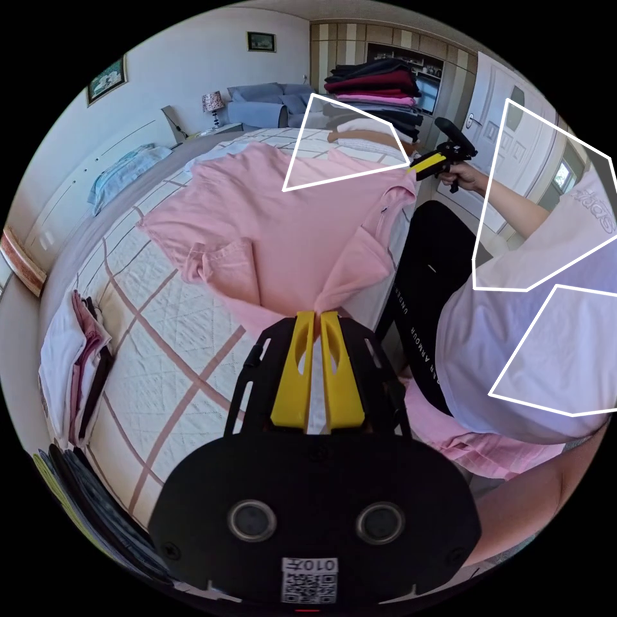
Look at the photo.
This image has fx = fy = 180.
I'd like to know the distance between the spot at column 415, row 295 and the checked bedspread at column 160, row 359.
About 62.3 centimetres
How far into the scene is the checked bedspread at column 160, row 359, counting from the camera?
About 25.3 centimetres
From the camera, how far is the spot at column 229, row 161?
About 51.2 centimetres
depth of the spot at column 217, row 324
About 28.1 centimetres
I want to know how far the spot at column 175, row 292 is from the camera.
About 31.1 centimetres
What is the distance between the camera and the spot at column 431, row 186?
About 198.6 centimetres
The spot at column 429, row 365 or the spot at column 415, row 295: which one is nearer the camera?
The spot at column 429, row 365
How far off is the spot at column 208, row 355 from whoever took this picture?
About 26.0 centimetres
